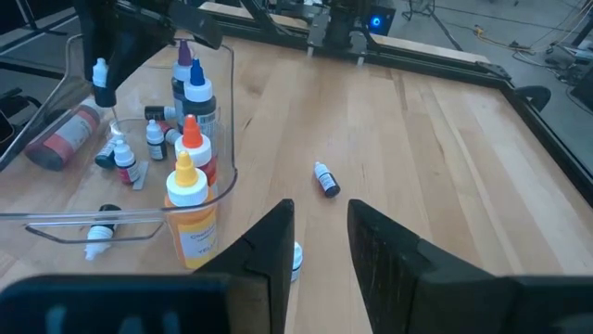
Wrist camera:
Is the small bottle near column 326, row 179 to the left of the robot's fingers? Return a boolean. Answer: False
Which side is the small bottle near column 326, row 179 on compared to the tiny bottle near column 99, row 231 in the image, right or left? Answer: Right
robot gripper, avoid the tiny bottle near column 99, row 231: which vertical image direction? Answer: Up
